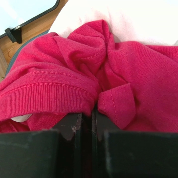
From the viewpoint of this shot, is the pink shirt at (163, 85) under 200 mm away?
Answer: yes
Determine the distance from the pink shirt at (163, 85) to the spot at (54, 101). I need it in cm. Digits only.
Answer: 8.2
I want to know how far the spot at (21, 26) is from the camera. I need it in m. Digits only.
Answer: 0.346
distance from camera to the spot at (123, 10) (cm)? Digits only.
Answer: 15.2
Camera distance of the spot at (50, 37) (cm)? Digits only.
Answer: 14.2
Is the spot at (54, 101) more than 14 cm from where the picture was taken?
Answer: no
